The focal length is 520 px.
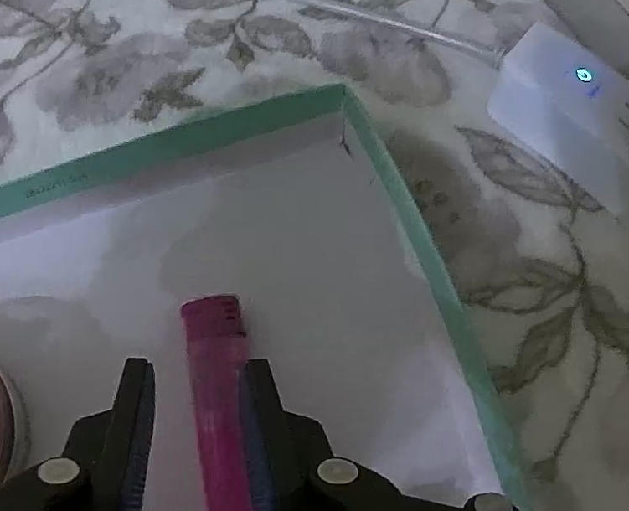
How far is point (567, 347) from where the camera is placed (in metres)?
0.170

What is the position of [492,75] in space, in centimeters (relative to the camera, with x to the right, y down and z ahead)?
(8.8, -8.2, 22.5)

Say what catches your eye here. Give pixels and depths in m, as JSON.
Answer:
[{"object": "box", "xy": [90, 172], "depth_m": 0.174}]

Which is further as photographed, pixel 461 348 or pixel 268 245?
pixel 268 245

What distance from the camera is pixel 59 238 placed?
18.3cm

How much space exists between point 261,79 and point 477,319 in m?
0.137

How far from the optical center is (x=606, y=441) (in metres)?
0.154

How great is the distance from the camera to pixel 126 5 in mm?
251

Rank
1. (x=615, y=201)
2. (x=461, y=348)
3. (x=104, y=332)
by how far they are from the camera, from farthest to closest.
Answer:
(x=615, y=201) → (x=104, y=332) → (x=461, y=348)

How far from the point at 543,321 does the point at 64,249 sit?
18.1cm

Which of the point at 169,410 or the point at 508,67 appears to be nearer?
the point at 169,410

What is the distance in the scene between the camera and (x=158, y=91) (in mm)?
219

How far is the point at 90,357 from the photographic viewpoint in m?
0.164

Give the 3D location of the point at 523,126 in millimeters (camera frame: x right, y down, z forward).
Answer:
(92, -52, 203)

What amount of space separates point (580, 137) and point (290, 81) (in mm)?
128

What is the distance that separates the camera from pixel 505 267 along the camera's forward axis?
0.183m

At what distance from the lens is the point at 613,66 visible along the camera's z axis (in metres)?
0.292

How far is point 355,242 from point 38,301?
11.9cm
